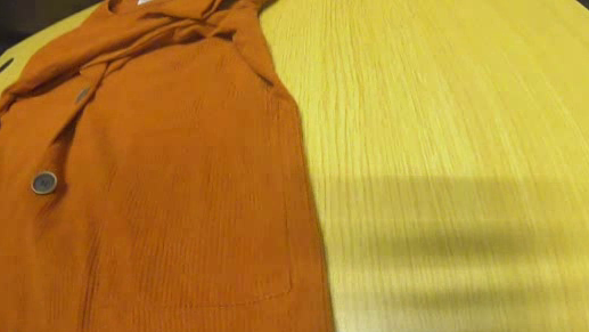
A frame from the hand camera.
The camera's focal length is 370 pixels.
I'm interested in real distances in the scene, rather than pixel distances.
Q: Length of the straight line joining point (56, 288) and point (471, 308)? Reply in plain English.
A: That's roughly 9.4 in.
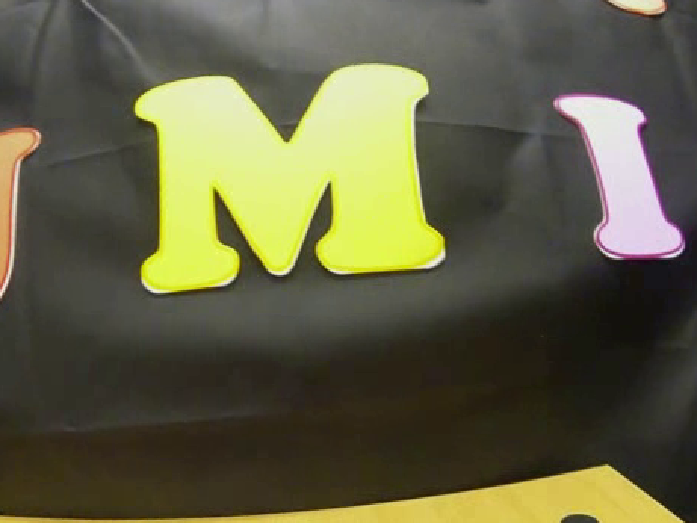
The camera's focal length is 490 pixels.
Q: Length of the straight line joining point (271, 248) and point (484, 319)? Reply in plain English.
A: That's roughly 11.1 in.
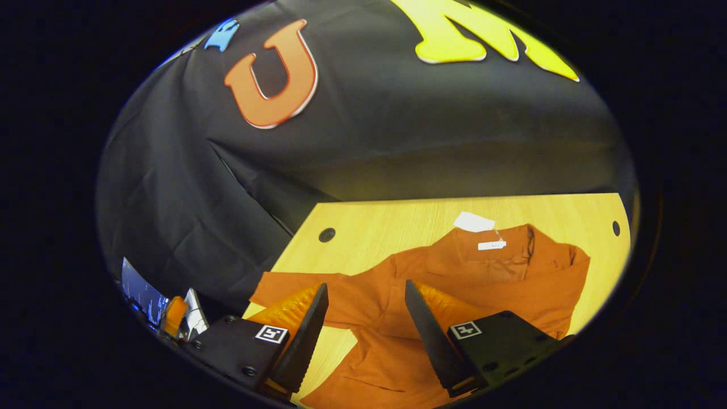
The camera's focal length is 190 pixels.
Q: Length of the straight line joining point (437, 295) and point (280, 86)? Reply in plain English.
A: That's roughly 18.8 in.
